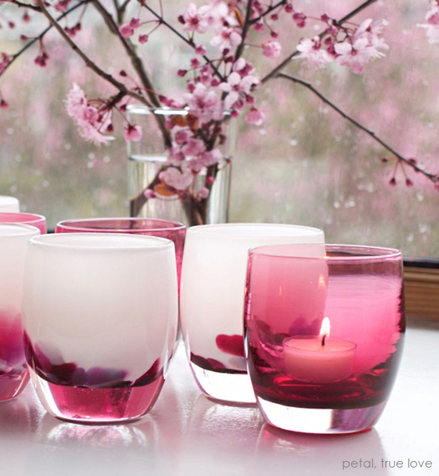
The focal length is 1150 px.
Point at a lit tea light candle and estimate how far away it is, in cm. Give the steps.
Pixel: (318, 356)
Endpoints: (284, 356), (353, 357)
Apparent size = sqrt((353 - 284)^2 + (357 - 356)^2) = 69 px
Real size: about 3.5 cm
Depth = focal length * real size / apparent size = 1150 * 3.5 / 69 = 58.3 cm
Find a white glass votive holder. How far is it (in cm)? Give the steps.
Pixel: (100, 323)
Endpoints: (94, 421), (102, 233)
Apparent size = sqrt((102 - 94)^2 + (421 - 233)^2) = 188 px
Real size: about 9.8 cm
Depth = focal length * real size / apparent size = 1150 * 9.8 / 188 = 59.9 cm
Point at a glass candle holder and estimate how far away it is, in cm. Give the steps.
Pixel: (324, 333)
Endpoints: (318, 432), (327, 245)
Apparent size = sqrt((327 - 318)^2 + (432 - 245)^2) = 187 px
Real size: about 9.5 cm
Depth = focal length * real size / apparent size = 1150 * 9.5 / 187 = 58.4 cm
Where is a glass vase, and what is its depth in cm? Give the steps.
Pixel: (158, 162)
Endpoints: (126, 108), (211, 223)
Apparent size = sqrt((211 - 126)^2 + (223 - 108)^2) = 143 px
Real size: about 11.8 cm
Depth = focal length * real size / apparent size = 1150 * 11.8 / 143 = 94.9 cm
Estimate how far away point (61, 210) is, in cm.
122.9
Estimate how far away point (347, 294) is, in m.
0.577
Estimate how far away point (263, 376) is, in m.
0.595
